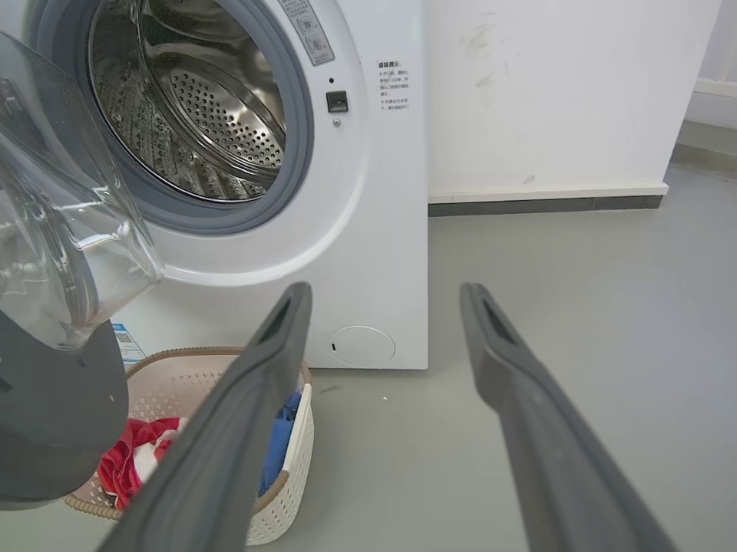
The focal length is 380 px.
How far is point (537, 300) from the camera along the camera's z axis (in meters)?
0.815

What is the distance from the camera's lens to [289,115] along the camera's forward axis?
0.432 m

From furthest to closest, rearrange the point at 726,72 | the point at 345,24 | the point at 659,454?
the point at 726,72
the point at 659,454
the point at 345,24

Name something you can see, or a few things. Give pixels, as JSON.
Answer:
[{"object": "door", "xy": [6, 415]}]

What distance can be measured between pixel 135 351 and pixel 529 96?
1.024m

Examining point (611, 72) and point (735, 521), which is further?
point (611, 72)

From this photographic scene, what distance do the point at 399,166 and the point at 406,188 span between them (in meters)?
0.029

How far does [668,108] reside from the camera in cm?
88.5

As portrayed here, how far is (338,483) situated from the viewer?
56.4cm

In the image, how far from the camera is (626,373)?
2.132 ft

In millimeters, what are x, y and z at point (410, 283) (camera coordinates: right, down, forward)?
(59, 11, 546)

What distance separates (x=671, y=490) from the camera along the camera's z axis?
49.9 cm

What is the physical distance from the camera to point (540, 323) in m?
0.764

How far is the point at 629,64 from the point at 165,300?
1.089 m

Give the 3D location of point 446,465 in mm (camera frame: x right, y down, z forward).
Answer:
(115, 284, 565)

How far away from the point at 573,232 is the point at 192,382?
951mm

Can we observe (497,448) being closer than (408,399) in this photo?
Yes

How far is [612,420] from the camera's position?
587 mm
